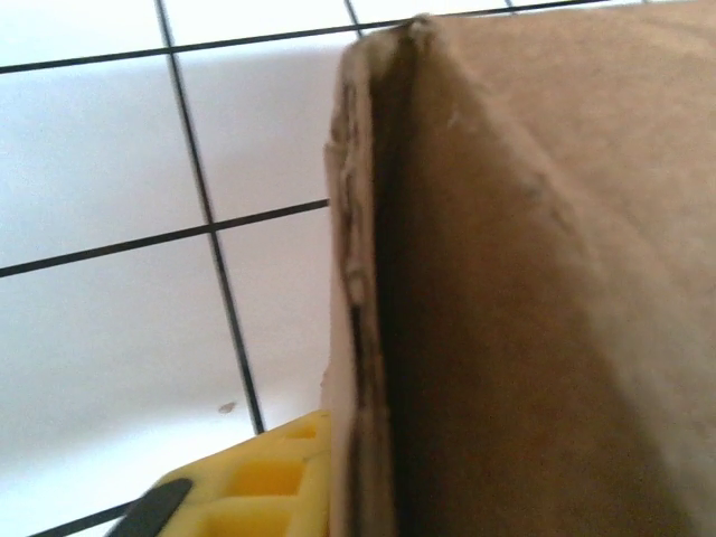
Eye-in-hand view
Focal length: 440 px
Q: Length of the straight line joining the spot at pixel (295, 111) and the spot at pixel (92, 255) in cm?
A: 11.5
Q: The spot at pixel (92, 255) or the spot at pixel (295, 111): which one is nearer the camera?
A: spot at pixel (92, 255)
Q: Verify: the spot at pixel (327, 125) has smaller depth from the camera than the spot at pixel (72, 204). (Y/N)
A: N
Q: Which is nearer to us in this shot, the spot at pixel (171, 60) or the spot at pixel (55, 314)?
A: spot at pixel (55, 314)
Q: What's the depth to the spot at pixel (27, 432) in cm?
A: 16.0
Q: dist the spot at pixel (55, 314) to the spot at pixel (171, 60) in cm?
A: 13.3
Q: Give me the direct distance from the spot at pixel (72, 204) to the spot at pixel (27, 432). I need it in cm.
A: 9.2
